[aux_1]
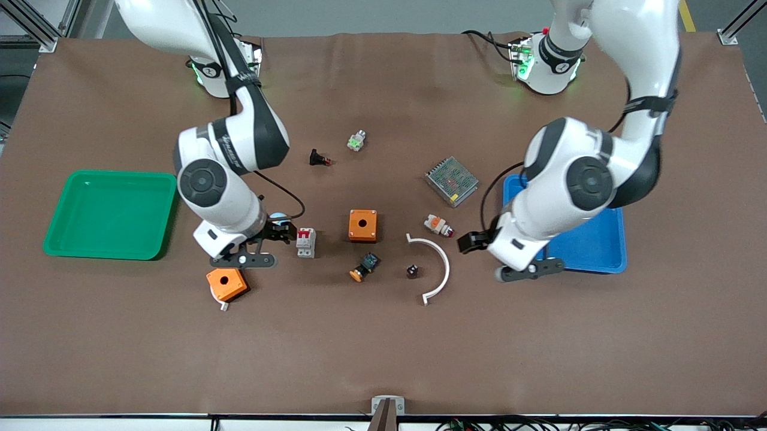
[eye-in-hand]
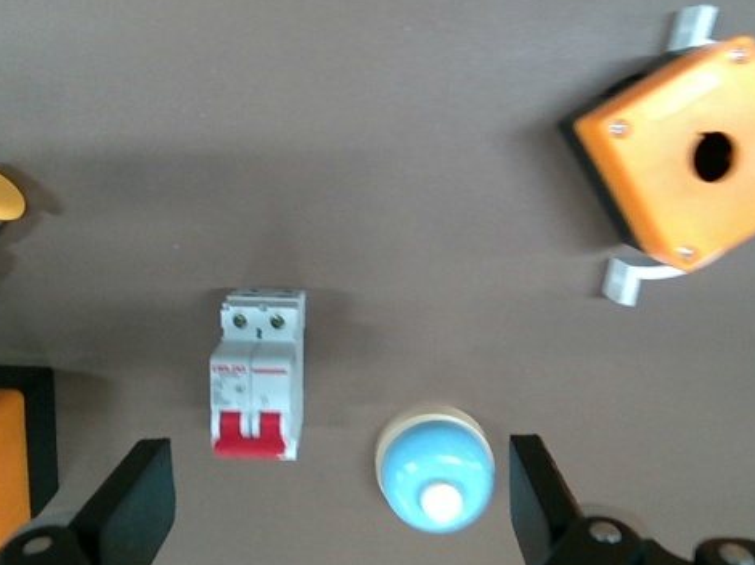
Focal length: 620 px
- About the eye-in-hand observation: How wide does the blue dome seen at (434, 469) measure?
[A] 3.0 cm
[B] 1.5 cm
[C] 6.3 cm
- C
